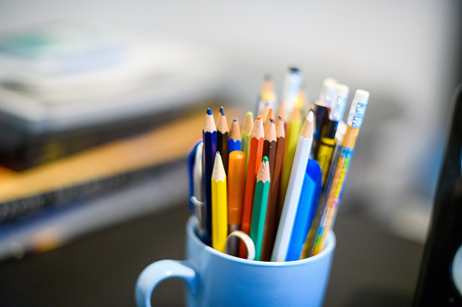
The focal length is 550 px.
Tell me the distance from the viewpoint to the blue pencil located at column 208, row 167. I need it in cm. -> 31.0 cm
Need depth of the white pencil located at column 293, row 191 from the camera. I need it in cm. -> 29.9 cm
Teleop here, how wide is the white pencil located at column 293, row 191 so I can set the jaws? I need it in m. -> 0.006 m
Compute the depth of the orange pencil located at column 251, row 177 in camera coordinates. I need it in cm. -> 30.5 cm
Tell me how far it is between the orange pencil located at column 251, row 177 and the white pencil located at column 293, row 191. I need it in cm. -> 2.5 cm
